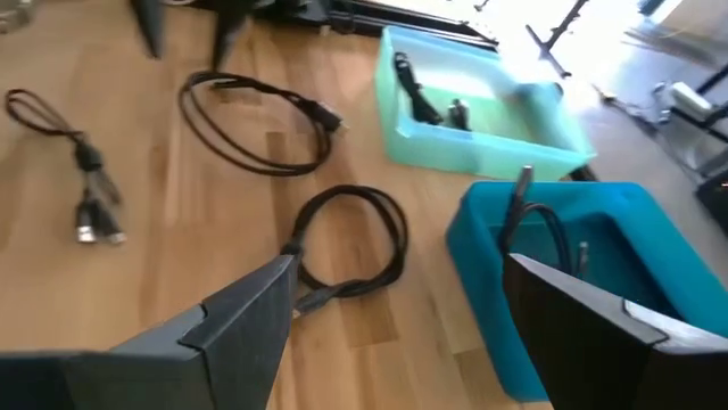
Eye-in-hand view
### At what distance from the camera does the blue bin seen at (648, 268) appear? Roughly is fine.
42 centimetres

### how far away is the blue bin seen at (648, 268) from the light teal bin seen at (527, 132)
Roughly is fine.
23 centimetres

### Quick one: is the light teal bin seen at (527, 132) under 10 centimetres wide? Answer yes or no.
no

